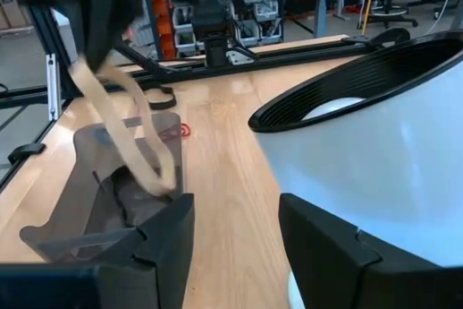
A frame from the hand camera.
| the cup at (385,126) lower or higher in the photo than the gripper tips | higher |
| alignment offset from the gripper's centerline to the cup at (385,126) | right: 54 mm, up: 29 mm |
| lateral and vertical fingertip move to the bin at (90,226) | left: 149 mm, down: 141 mm |
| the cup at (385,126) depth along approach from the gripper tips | 5 mm |
